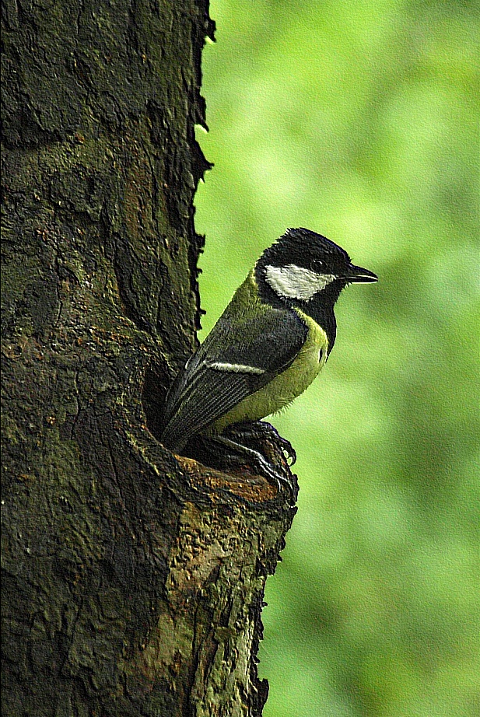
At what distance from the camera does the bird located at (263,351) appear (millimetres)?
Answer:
396 millimetres.
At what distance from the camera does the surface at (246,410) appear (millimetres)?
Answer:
397 millimetres.
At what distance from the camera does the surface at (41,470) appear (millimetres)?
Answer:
327 millimetres.
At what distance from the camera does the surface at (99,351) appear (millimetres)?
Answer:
345 millimetres.
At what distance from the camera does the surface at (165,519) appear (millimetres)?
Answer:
334 millimetres.
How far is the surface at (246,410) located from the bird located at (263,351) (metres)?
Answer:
0.021 metres.
